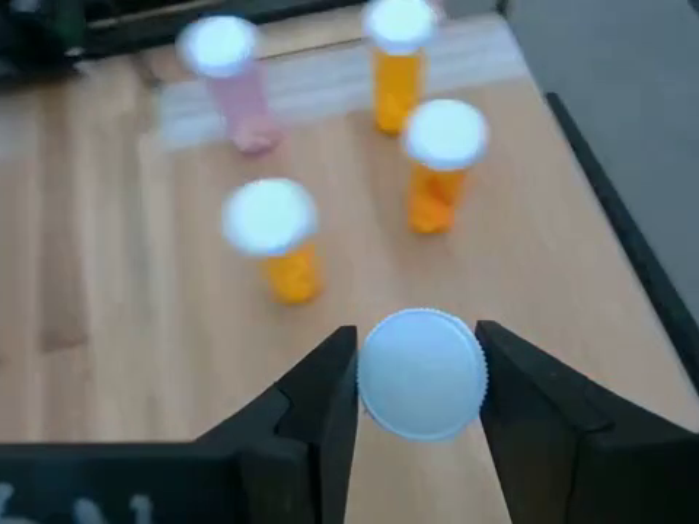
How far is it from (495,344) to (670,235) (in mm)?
1463

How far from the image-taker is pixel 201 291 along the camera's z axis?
206 mm

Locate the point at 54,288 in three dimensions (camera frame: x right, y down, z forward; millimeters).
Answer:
(-228, 21, 373)

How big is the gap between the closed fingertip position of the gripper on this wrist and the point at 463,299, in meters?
0.10

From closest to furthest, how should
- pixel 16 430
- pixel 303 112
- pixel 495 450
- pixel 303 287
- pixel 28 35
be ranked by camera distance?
pixel 495 450 < pixel 303 287 < pixel 303 112 < pixel 16 430 < pixel 28 35

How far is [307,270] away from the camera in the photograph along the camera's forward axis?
184 millimetres

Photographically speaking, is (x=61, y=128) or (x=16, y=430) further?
(x=61, y=128)

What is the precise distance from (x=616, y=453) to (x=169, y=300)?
13.91 inches

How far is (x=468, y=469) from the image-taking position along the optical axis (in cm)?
17.2

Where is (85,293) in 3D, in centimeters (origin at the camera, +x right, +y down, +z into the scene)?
(-20.3, 2.4, 37.0)

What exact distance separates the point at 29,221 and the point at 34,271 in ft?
0.15

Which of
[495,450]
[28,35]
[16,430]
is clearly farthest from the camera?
[28,35]

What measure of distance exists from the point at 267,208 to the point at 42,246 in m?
0.32

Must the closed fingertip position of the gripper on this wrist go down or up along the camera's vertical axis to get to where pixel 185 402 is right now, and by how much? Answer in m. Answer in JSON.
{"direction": "down", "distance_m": 0.079}

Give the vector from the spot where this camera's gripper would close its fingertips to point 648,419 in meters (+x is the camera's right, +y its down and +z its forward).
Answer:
(0.025, 0.002, -0.047)

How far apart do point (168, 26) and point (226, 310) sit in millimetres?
383

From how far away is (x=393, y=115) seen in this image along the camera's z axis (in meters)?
0.23

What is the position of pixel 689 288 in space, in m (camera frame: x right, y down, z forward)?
(0.898, 0.071, 1.200)

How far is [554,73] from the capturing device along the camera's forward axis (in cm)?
153.7

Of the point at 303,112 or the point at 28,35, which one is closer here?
the point at 303,112

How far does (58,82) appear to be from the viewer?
1.509 ft

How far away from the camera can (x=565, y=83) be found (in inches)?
59.70

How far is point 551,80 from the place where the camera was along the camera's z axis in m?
1.52

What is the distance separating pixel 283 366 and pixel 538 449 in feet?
0.43

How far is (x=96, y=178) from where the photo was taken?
0.41 metres

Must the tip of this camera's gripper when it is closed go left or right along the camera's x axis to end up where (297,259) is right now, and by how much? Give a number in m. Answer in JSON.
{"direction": "left", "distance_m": 0.033}
